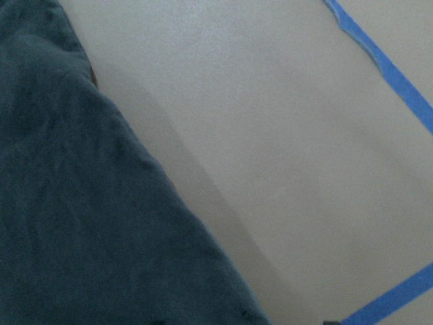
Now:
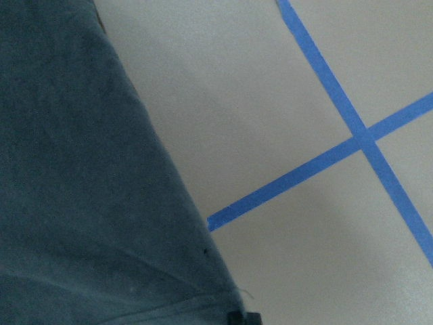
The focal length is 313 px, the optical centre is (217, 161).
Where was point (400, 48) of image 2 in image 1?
out of view
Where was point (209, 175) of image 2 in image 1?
[316, 278]
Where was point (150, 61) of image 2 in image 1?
[227, 140]
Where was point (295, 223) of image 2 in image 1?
out of view
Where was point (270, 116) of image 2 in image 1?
[386, 198]
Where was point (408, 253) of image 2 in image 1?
out of view
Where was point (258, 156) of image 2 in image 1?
[378, 250]
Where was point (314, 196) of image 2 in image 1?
out of view
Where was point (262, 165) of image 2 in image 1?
[384, 261]
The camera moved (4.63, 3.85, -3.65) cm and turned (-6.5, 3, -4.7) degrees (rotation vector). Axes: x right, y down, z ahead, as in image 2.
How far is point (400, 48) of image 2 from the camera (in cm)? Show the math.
Same point in image 1: out of view, so can't triangulate
Estimated depth ≈ 21.0 cm
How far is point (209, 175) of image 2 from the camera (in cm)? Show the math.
Same point in image 1: (316, 278)
Lens distortion: small
Corrected for the turn = (316, 278) rotated by (6.5, -3, 4.7) degrees = (287, 244)
Shift in x = 287 − 209 = 78 px
Pixels from centre = 287 − 217 = 70 px
Depth = (focal length × move right − pixels from centre × move ahead) ÷ shift = (313 × 4.63 − 70 × (-3.65)) ÷ 78 = (1449.19 − (-255.5)) ÷ 78 = 1704.69 ÷ 78 = 21.9 cm
